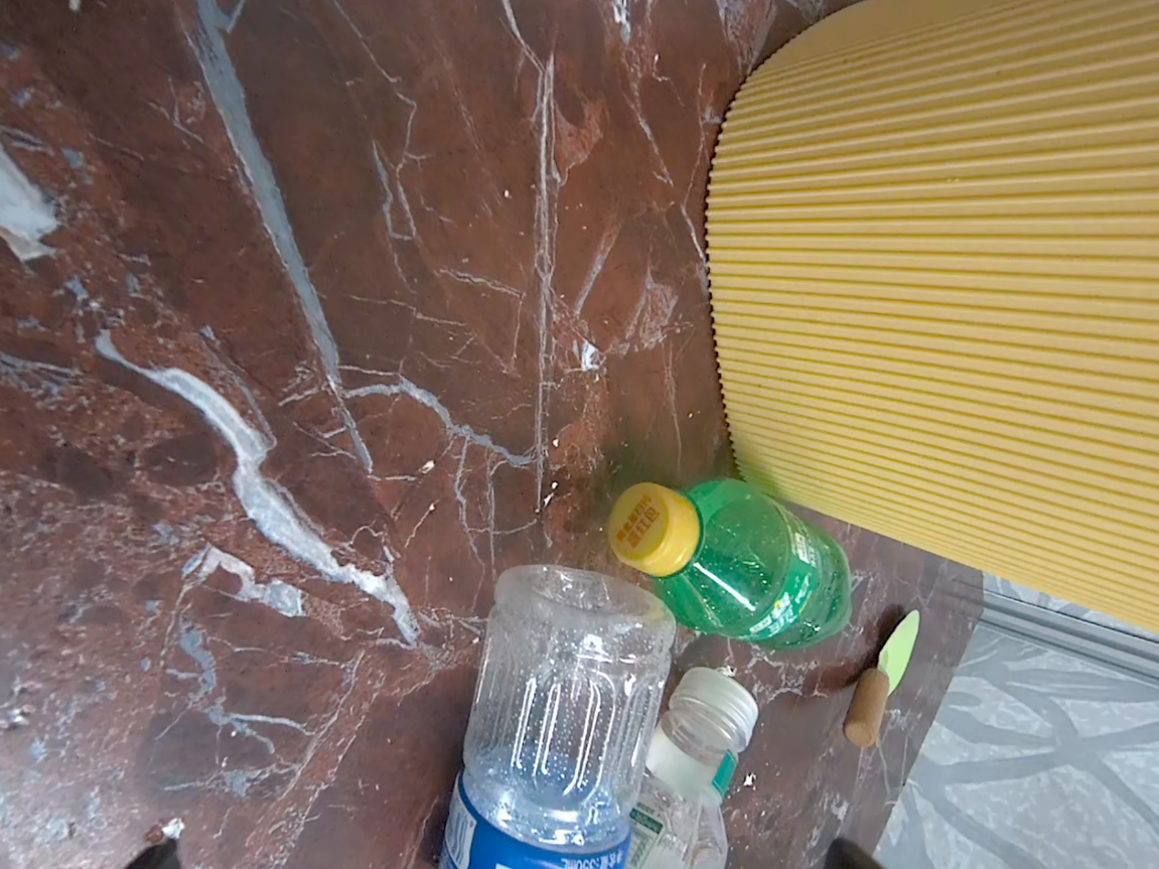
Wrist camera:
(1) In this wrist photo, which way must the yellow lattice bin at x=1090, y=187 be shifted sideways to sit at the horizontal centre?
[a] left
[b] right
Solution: a
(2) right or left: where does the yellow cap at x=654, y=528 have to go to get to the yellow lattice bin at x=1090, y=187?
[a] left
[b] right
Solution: b
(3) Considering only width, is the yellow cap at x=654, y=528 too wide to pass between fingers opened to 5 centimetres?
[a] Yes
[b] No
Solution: b
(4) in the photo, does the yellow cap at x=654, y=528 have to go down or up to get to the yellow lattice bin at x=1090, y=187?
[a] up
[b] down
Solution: a
